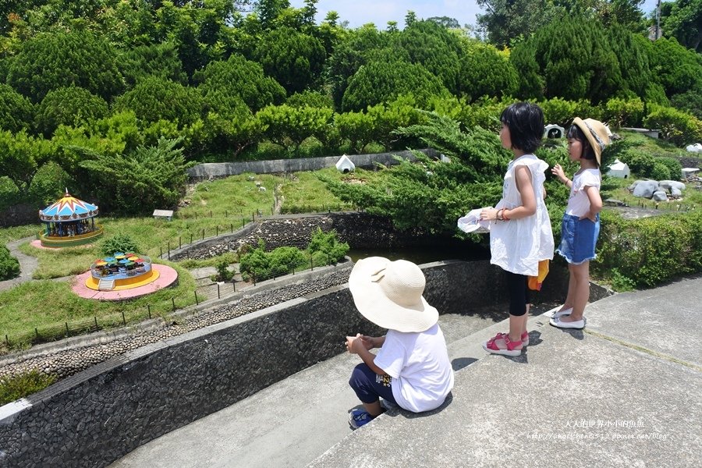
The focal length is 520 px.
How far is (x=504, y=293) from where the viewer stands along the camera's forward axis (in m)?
9.57

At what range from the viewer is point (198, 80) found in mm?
26609

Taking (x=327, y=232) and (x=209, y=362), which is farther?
(x=327, y=232)

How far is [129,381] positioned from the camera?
574 cm

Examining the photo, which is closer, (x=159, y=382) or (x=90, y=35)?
(x=159, y=382)

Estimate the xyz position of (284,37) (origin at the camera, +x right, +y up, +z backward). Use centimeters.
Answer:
(-354, 1041, -2756)

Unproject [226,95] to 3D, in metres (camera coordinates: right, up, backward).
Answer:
(-5.41, 6.02, -22.58)

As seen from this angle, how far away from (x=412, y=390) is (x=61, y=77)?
821 inches

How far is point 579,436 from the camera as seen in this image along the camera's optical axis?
129 inches

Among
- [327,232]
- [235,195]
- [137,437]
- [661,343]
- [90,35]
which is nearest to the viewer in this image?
[661,343]

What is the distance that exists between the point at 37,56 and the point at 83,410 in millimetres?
18926

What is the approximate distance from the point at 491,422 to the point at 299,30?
2952cm

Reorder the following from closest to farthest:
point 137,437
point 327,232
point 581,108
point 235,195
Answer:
point 137,437
point 327,232
point 235,195
point 581,108

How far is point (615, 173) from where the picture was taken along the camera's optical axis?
1944cm

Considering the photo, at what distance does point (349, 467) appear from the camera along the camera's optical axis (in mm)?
3035

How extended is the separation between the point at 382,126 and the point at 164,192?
968 centimetres

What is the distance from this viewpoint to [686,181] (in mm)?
19750

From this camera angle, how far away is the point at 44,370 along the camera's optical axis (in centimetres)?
766

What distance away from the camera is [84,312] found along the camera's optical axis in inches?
374

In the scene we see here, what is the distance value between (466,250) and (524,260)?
855 centimetres

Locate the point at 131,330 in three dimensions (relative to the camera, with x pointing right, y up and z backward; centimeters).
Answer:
(-377, -166, -893)

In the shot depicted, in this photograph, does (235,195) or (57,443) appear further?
(235,195)

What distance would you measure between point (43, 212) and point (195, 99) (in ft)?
30.6
